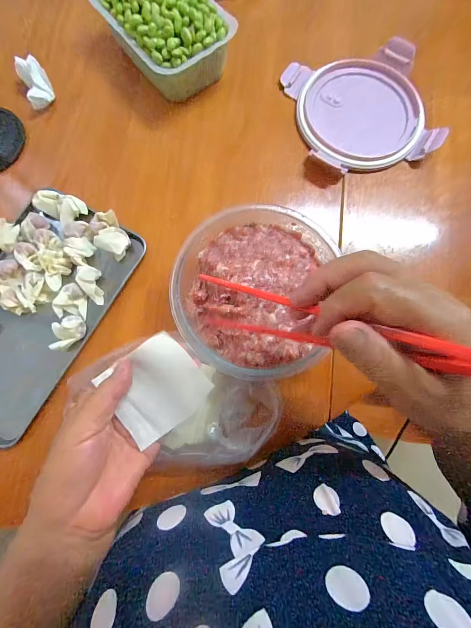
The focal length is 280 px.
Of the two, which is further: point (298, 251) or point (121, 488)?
point (298, 251)

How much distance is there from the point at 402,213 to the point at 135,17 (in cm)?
39.7

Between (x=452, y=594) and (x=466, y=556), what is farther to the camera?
(x=466, y=556)

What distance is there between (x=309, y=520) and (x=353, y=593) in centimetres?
4.3

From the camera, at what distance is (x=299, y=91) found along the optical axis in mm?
378

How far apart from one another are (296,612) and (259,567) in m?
0.031

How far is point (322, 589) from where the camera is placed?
0.170 m

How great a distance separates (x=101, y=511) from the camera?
194 millimetres

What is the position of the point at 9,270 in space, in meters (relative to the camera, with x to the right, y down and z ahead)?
(-0.253, -0.049, 0.313)

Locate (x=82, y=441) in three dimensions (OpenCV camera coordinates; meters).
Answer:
(-0.104, 0.087, 0.191)

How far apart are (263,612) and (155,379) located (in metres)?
0.161

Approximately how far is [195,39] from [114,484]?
46.3 centimetres

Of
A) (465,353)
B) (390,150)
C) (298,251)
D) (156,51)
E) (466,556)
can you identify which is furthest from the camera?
(390,150)

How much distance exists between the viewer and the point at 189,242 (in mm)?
264

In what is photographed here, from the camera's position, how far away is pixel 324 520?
19.8cm

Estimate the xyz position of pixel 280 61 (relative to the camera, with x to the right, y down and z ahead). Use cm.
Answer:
(6.3, -35.6, 39.3)

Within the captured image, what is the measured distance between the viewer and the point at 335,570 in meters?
0.175

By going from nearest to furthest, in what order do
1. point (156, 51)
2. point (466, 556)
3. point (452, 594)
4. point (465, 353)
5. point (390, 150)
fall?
point (465, 353) < point (452, 594) < point (466, 556) < point (156, 51) < point (390, 150)

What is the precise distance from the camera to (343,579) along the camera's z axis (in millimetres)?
170

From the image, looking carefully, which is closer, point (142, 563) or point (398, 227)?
point (142, 563)

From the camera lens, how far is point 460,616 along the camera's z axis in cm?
15.0

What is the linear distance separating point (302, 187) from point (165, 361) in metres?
0.280

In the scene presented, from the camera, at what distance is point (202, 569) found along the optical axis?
18.9 cm
